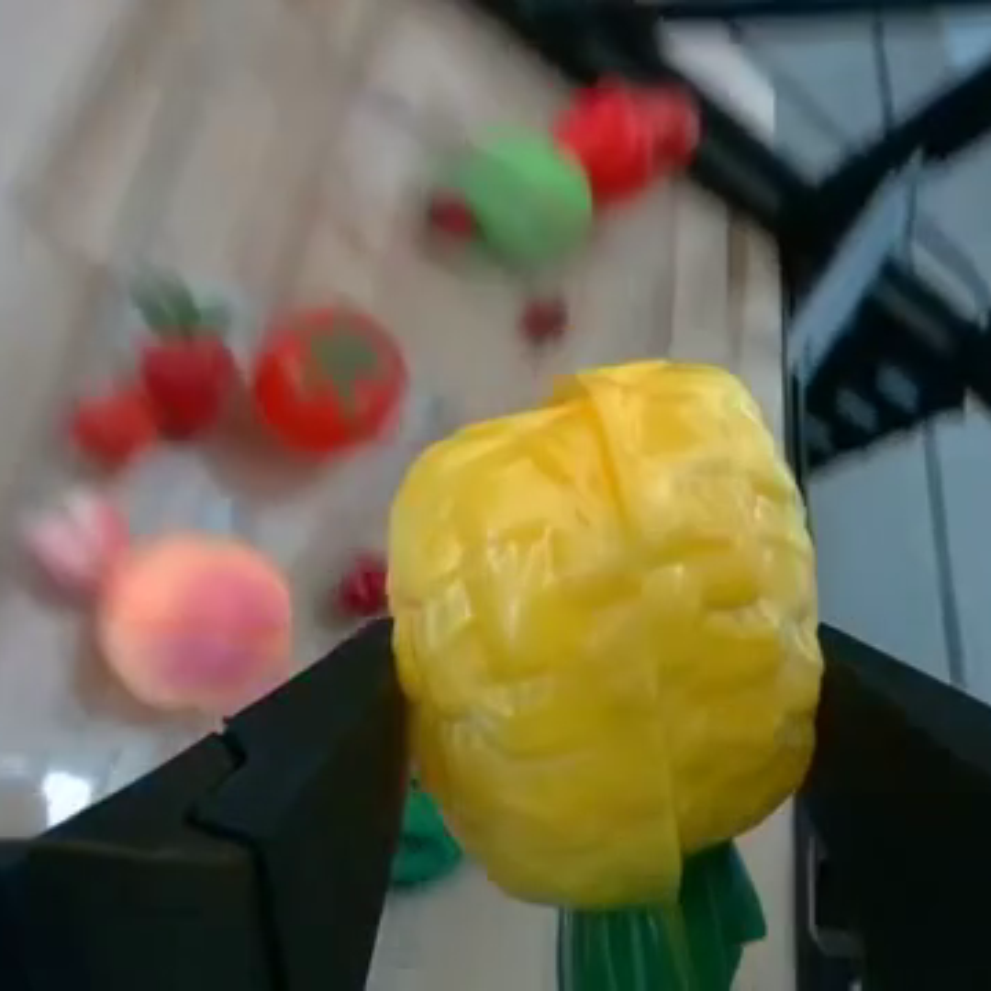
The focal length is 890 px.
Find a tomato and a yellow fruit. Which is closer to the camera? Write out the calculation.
Tomato: at (328, 370), depth ~ 29.9 cm
Yellow fruit: at (604, 554), depth ~ 8.2 cm
Compare the depths: 8.2 < 29.9
Answer: yellow fruit
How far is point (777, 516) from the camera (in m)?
0.09
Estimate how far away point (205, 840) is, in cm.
5.8
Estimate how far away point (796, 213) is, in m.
0.61
